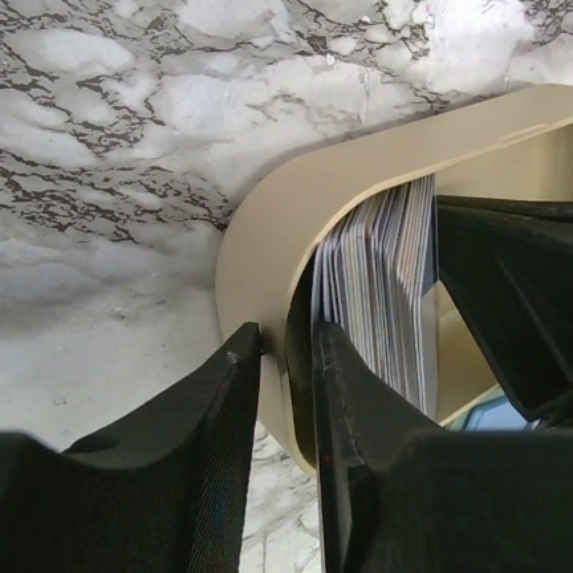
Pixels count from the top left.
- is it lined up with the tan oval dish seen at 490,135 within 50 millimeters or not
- no
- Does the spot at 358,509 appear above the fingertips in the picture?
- no
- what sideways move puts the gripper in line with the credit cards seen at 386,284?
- 2.9 centimeters to the right
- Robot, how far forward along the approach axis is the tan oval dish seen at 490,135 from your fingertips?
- 5.8 centimeters
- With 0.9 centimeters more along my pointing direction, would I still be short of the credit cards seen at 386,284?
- yes
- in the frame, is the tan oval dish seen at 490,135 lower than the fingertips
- no
